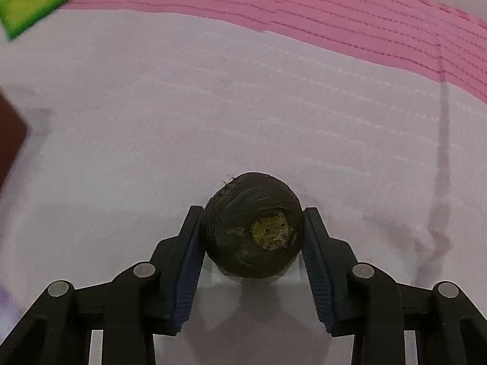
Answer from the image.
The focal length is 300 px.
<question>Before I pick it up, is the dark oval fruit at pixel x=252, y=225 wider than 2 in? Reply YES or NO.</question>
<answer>NO.</answer>
